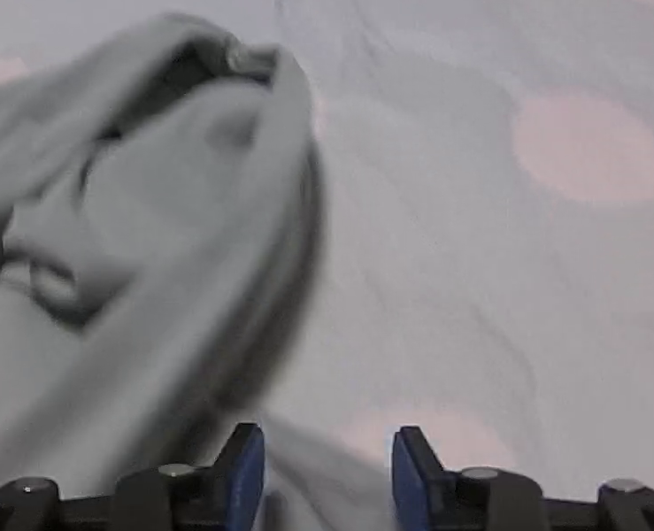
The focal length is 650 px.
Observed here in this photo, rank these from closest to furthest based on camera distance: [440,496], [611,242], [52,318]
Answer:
1. [440,496]
2. [52,318]
3. [611,242]

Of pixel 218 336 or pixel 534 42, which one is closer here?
pixel 218 336

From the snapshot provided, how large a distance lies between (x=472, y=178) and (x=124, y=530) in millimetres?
208

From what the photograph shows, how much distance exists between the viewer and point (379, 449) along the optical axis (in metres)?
0.192

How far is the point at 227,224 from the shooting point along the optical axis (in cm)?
18.0

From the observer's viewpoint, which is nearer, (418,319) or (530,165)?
(418,319)

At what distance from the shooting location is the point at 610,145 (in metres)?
0.266

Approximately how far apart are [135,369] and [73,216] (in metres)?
0.054

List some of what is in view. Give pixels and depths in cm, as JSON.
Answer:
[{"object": "polka-dot bedspread", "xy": [608, 43], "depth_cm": 31.1}, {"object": "crumpled grey garment", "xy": [15, 220], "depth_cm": 18.6}]

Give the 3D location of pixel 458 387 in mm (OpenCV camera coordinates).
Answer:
(42, 38, 204)

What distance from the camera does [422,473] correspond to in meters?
0.105

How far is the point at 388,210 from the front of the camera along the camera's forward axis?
0.808 ft

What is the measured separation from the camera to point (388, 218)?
0.245m

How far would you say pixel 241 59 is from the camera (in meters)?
0.225

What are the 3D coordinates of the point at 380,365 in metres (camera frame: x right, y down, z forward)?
(0.017, 0.032, 0.209)

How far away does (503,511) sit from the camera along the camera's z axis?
83 mm

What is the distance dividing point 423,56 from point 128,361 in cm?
21.0

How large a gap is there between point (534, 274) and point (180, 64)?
15.0 cm
